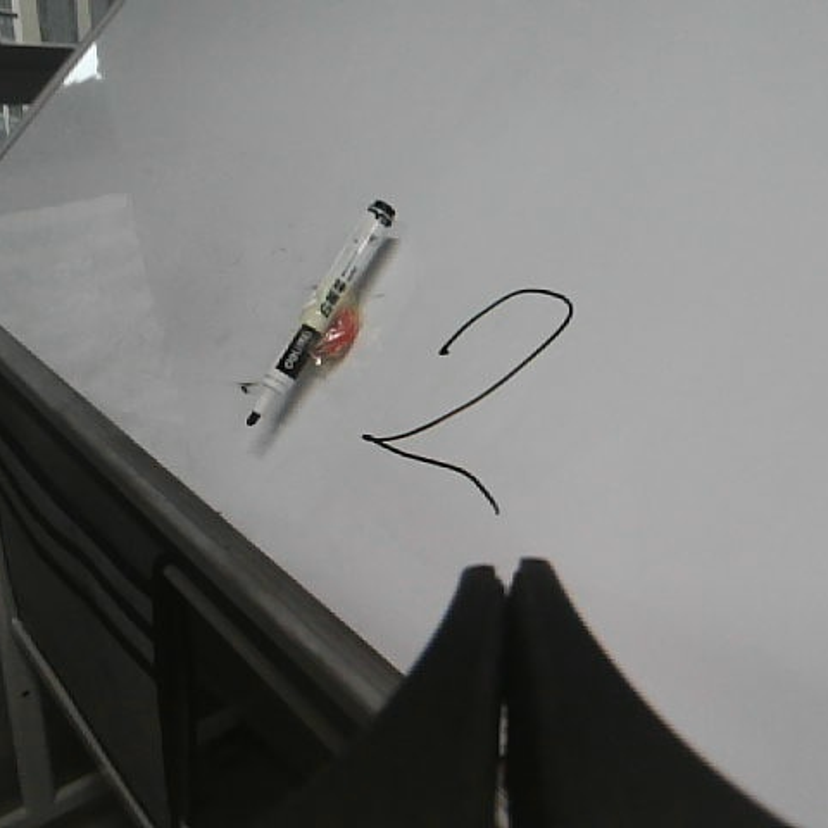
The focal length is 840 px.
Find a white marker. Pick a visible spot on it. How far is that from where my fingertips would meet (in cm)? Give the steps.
Where the fingertips would meet: at (520, 625), depth ≈ 11.7 cm
White marker: at (368, 233), depth ≈ 45.5 cm
Ahead = object depth − fingertip depth = 45.5 − 11.7 = 33.8 cm
Right of the fingertips ≈ -8.0 cm
Down from the fingertips ≈ -11.9 cm
Straight-line distance = √(ahead² + right² + down²) = √(33.8² + (-8.0)² + (-11.9)²) = 36.7 cm
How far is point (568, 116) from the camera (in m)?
0.456
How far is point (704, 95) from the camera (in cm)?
41.2
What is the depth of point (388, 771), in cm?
6.8
